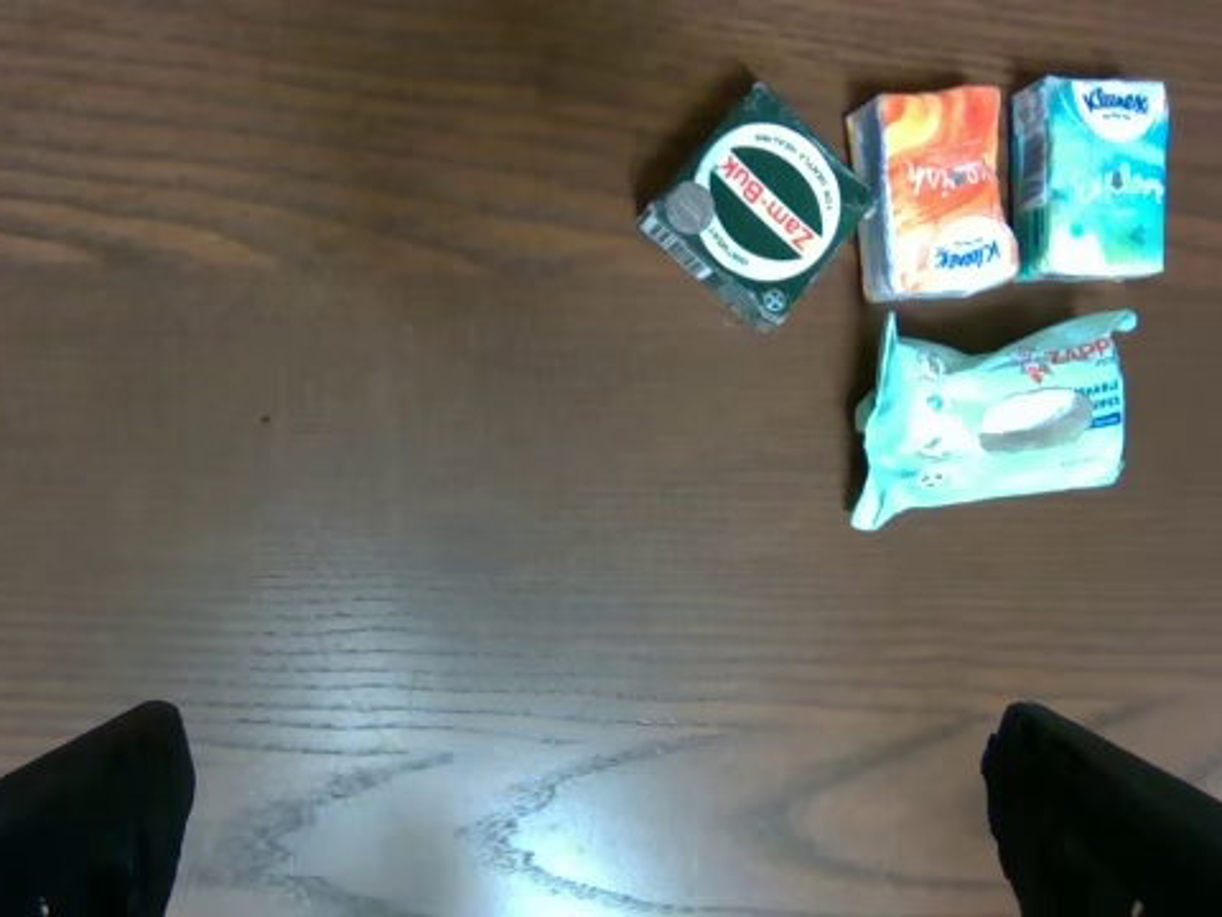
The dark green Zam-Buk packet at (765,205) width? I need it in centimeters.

6.1 cm

